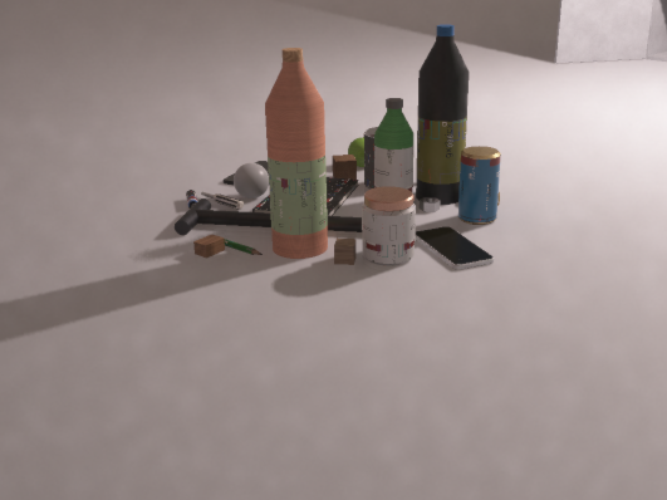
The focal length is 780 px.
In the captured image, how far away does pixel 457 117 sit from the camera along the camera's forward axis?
135.1 cm

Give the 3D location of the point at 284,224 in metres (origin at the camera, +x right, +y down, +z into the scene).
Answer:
(-0.075, -0.039, 1.183)

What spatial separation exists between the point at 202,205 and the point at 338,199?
0.802 feet

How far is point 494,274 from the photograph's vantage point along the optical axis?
3.722 ft

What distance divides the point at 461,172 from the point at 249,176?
38.8cm

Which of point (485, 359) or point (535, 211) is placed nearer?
point (485, 359)

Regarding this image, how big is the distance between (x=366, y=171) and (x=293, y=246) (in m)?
0.351

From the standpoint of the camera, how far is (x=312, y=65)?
8.988 ft

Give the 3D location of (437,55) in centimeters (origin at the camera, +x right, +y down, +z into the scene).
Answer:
(17.8, -33.2, 132.3)

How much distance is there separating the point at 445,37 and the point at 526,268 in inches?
17.14

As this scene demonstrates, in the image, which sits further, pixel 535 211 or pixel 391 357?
pixel 535 211

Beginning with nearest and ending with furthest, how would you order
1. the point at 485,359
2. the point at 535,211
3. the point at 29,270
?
1. the point at 485,359
2. the point at 29,270
3. the point at 535,211

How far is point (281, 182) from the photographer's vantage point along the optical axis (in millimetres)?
1157

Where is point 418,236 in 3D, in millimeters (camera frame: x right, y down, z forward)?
(138, -21, 1251)

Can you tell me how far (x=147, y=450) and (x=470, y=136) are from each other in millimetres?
1269

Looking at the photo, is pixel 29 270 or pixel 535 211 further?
pixel 535 211

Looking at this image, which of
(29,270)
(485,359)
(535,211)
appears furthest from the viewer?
(535,211)

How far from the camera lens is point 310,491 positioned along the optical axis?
71.5 centimetres

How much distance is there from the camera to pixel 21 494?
722 millimetres

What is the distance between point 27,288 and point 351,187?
61.5 cm

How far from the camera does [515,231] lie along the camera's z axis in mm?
1284

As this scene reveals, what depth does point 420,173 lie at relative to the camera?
1.411 m

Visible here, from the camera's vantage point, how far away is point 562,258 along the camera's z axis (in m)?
1.183
